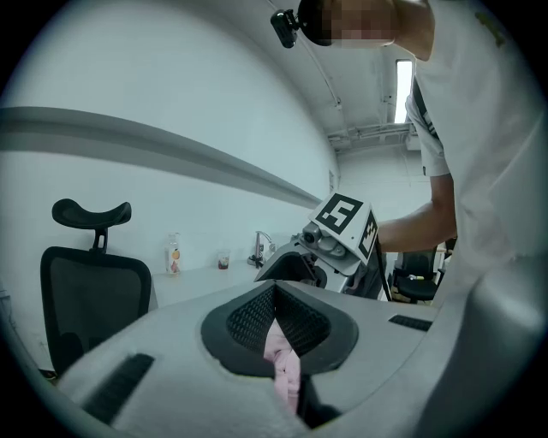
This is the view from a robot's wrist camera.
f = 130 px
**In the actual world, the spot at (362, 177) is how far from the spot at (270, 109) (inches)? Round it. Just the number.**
106

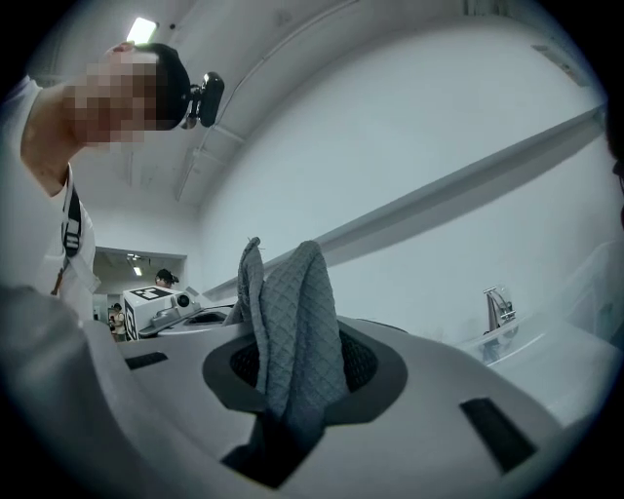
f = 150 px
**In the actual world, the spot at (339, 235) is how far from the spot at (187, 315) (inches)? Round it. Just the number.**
31

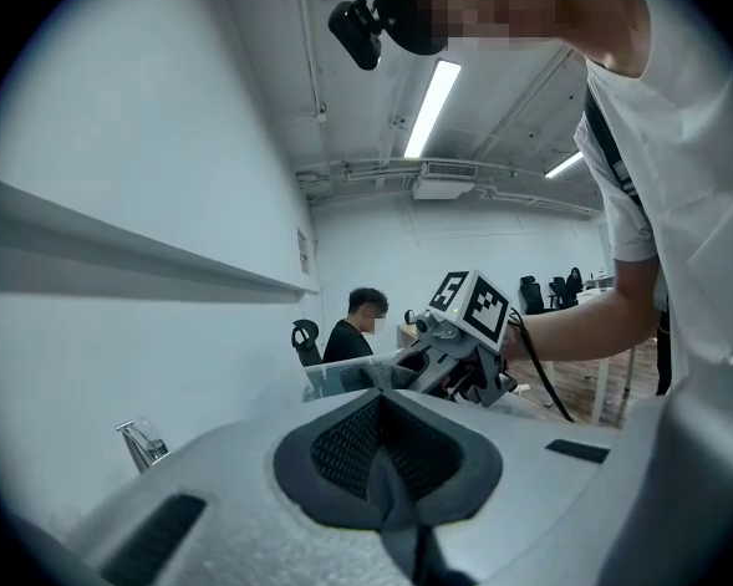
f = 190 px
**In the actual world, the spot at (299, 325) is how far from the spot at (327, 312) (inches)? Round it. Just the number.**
68

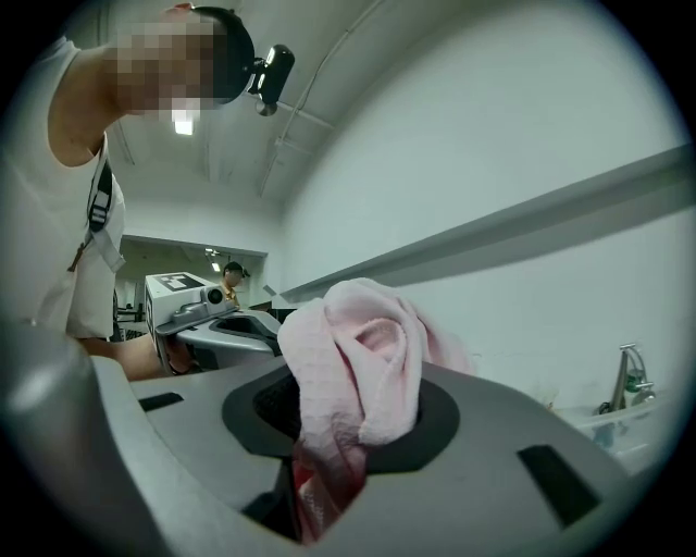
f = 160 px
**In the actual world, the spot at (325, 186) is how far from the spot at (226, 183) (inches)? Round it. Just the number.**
80

